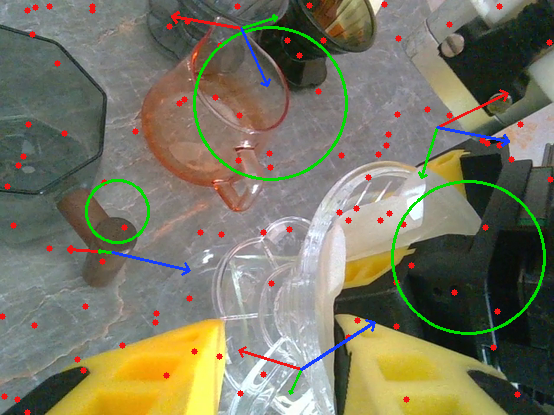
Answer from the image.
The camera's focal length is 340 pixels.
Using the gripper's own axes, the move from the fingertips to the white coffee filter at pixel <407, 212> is 4.8 cm to the right, 1.6 cm up and 4.4 cm forward.
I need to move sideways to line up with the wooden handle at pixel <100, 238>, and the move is 8.1 cm to the left.
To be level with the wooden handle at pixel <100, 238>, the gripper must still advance 6.2 cm.
